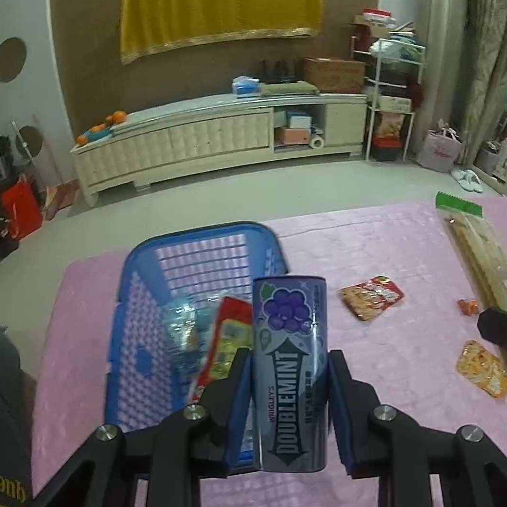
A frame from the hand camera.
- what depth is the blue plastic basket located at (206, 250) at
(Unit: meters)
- ~0.341 meters.
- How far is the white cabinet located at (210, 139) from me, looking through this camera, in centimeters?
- ~139.2 centimeters.
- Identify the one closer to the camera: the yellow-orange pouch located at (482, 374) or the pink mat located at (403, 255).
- The yellow-orange pouch.
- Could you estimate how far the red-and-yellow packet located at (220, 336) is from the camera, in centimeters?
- ~30.6 centimeters.
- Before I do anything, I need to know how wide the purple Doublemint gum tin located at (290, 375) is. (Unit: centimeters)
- ~2.7 centimeters.
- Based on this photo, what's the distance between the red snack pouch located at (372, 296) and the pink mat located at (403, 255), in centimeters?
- ~12.4 centimeters.
